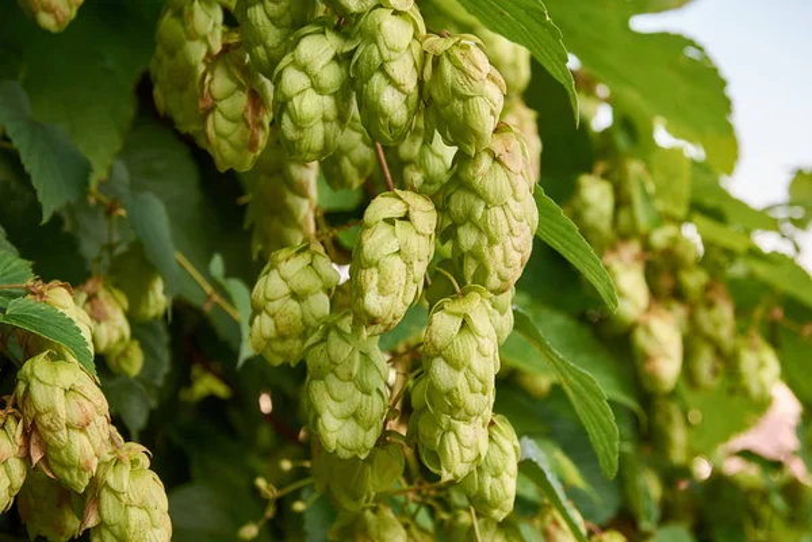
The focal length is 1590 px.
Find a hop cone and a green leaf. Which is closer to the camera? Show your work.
Hop cone: at (490, 213), depth ≈ 43.4 cm
Green leaf: at (579, 397), depth ≈ 52.1 cm
Comparison: 43.4 < 52.1
Answer: hop cone
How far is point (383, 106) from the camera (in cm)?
42.3
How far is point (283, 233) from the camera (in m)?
0.546
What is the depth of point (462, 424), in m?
0.442
